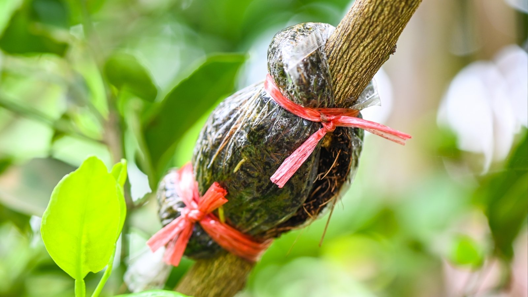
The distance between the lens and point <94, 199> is one hundred seventy millimetres.
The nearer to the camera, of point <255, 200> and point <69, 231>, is point <69, 231>.
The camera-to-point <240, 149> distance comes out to one hundred ninety-seven millimetres.
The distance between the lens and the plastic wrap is one hundred ninety millimetres.
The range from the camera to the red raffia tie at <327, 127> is one hundred eighty-five millimetres.
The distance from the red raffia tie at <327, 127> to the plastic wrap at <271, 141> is twenty-three millimetres.
